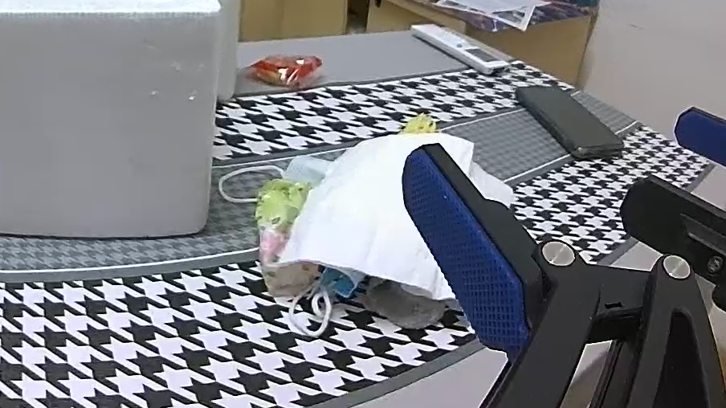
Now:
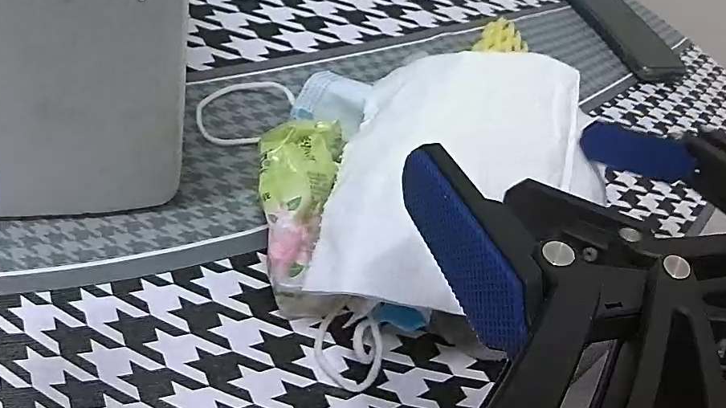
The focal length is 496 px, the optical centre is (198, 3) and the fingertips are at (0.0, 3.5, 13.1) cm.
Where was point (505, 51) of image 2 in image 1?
[419, 134]
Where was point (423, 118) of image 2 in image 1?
[358, 173]
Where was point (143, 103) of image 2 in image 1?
[181, 164]
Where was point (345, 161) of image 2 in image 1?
[309, 198]
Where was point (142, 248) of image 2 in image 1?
[182, 256]
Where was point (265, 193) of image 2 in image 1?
[259, 216]
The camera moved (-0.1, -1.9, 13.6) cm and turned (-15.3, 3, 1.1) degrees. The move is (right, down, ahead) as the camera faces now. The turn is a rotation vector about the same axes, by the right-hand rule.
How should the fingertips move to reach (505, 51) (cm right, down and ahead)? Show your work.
Same point in image 1: (419, 134)
Lens distortion: too large to triangulate
Depth ≈ 18.7 cm
Right of the camera ≈ 13.5 cm
Down from the camera ≈ 2.1 cm
Offset = (right, down, depth) − fingertips = (13.5, 2.1, 18.7) − (0.0, 3.5, 13.1) = (13.5, -1.4, 5.6) cm
Between the fingers? no
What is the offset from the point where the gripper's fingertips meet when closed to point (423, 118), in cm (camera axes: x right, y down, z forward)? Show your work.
Same point in image 1: (358, 173)
Lens distortion: large, but it mostly cancels out here
Corrected for the turn = (358, 173) rotated by (15.3, -3, -1.1) degrees = (324, 30)
Disparity in x = 324 − 423 = -99 px
Pixels from centre = 324 − 198 = 126 px
Depth = (focal length × move right − pixels from centre × move ahead) ÷ disparity = (496 × (-0.1) − 126 × 13.6) ÷ (-99) = (-49.6 − 1713.6) ÷ (-99) = -1763.2 ÷ (-99) = 17.8 cm
Right of the camera ≈ 8.9 cm
Down from the camera ≈ 4.5 cm
Offset = (right, down, depth) − fingertips = (8.9, 4.5, 17.8) − (0.0, 3.5, 13.1) = (8.9, 1.0, 4.7) cm
Between the fingers? no
